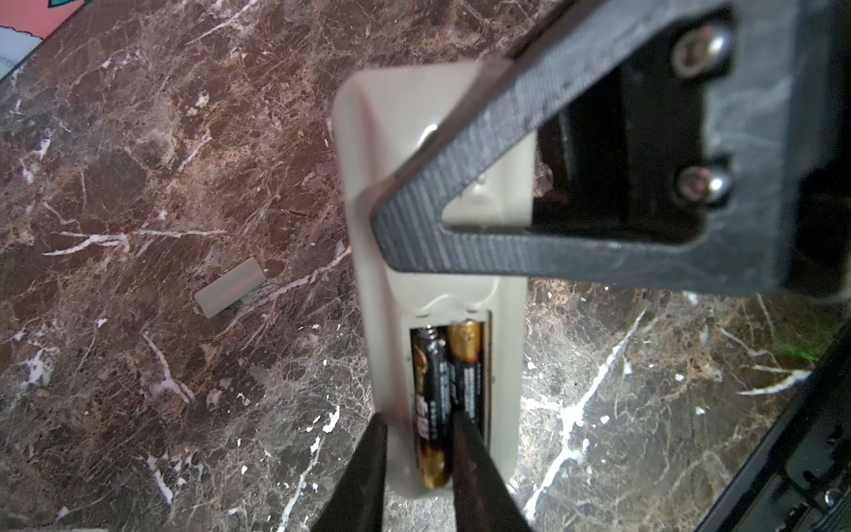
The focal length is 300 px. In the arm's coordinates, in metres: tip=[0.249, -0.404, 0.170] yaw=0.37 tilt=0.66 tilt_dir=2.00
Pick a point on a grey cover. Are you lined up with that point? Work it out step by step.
Grey cover: at (230, 288)
Where the gripper would land, going straight down: (414, 429)
Gap right in the image: about -0.164 m
Gap up in the image: about 0.056 m
Image right, in the arm's axes = (cos(yaw), sin(yaw)) = (cos(0.37), sin(0.37)) = (0.932, 0.362)
Image up, in the arm's axes = (-sin(yaw), cos(yaw)) = (-0.362, 0.932)
Move = gap right * image right + gap up * image up = -0.164 * (0.932, 0.362) + 0.056 * (-0.362, 0.932) = (-0.173, -0.007) m
Goal = tip + move = (0.249, -0.404) + (-0.173, -0.007) = (0.076, -0.411) m
Length of the move = sqrt((-0.173)^2 + (-0.007)^2) = 0.173 m
Lined up (within 0.02 m)? 0.173 >= 0.02, so no
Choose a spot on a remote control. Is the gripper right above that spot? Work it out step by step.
Remote control: at (392, 138)
Where the gripper would land, going straight down: (414, 429)
Gap right in the image: about -0.002 m
Gap up in the image: about 0.069 m
Image right, in the arm's axes = (cos(yaw), sin(yaw)) = (cos(0.37), sin(0.37)) = (0.932, 0.362)
Image up, in the arm's axes = (-sin(yaw), cos(yaw)) = (-0.362, 0.932)
Move = gap right * image right + gap up * image up = -0.002 * (0.932, 0.362) + 0.069 * (-0.362, 0.932) = (-0.027, 0.064) m
Goal = tip + move = (0.249, -0.404) + (-0.027, 0.064) = (0.222, -0.340) m
Length of the move = sqrt((-0.027)^2 + 0.064^2) = 0.069 m
Lined up (within 0.02 m)? 0.069 >= 0.02, so no
